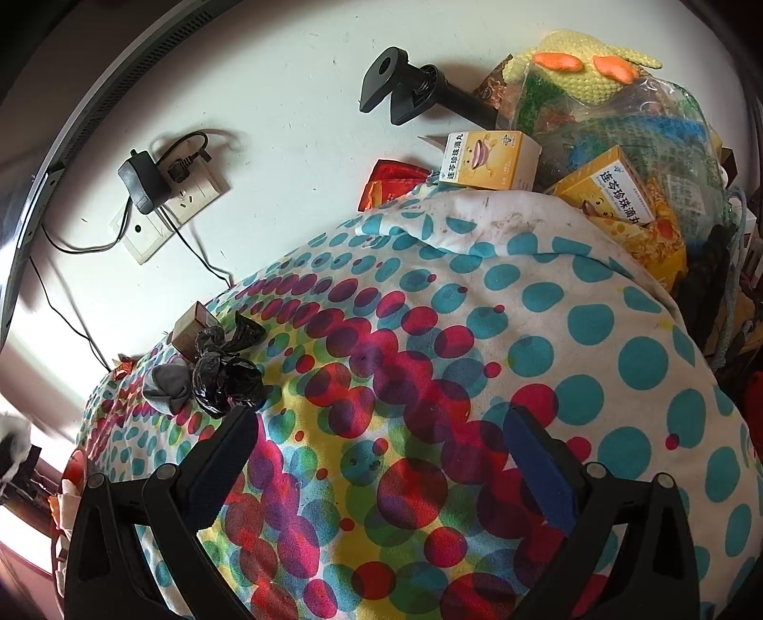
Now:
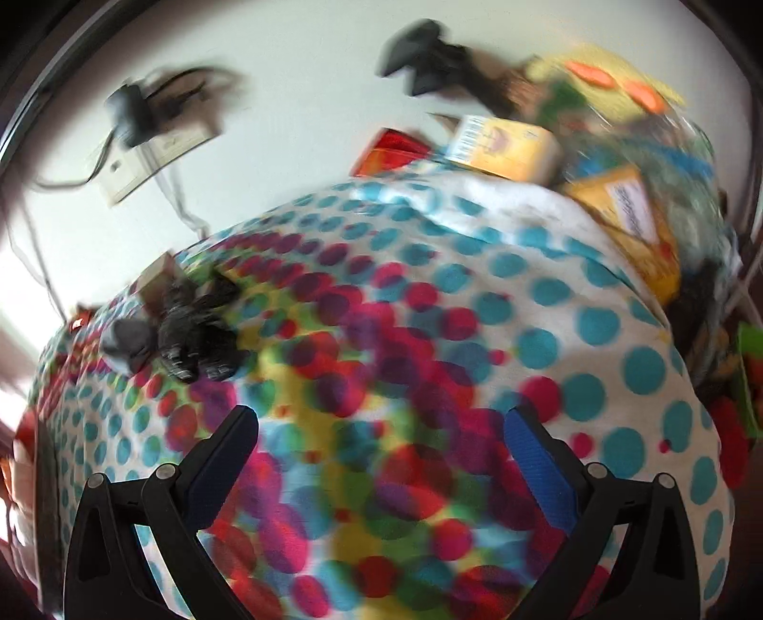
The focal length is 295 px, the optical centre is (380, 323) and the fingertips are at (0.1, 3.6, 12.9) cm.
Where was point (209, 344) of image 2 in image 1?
[237, 382]
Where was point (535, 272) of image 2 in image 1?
[528, 279]
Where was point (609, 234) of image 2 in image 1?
[599, 225]
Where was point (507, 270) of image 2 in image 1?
[501, 282]
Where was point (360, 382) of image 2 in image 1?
[366, 406]
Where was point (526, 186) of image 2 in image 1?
[511, 193]
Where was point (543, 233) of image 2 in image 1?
[533, 238]
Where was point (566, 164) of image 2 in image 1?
[554, 161]
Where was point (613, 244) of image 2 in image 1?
[603, 235]
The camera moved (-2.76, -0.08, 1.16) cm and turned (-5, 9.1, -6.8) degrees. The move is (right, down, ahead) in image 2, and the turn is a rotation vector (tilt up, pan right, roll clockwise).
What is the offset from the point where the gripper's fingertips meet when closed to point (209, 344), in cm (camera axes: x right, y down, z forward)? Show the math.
Match in image 1: (237, 382)
Lens distortion: large, but it has little effect on this depth
Without the rotation = (237, 382) rotated by (5, -9.1, 6.8) degrees = (171, 338)
Shift in x = 171 - 209 = -38 px
Pixels from centre = 171 - 380 = -209 px
Depth = (focal length × move right - pixels from centre × move ahead) / shift = (295 × (-2.76) - (-209) × 1.16) / (-38) = (-814.2 - (-242.44)) / (-38) = -571.76 / (-38) = 15.0 cm
Right of the camera ≈ -9.9 cm
Down from the camera ≈ 1.2 cm
Offset = (right, down, depth) - fingertips = (-9.9, 1.2, 15.0) - (0.1, 3.6, 12.9) = (-10.0, -2.4, 2.1) cm
Between the fingers? no
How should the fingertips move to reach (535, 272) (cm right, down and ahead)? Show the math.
Match in image 1: (528, 279)
Lens distortion: large, but it has little effect on this depth
Without the rotation = (528, 279) rotated by (5, -9.1, 6.8) degrees = (480, 270)
Shift in x = 480 - 535 = -55 px
Pixels from centre = 480 - 380 = 100 px
Depth = (focal length × move right - pixels from centre × move ahead) / shift = (295 × (-2.76) - 100 × 1.16) / (-55) = (-814.2 - 116) / (-55) = -930.2 / (-55) = 16.9 cm
Right of the camera ≈ 10.0 cm
Down from the camera ≈ -3.3 cm
Offset = (right, down, depth) - fingertips = (10.0, -3.3, 16.9) - (0.1, 3.6, 12.9) = (9.9, -6.9, 4.0) cm
Between the fingers? no
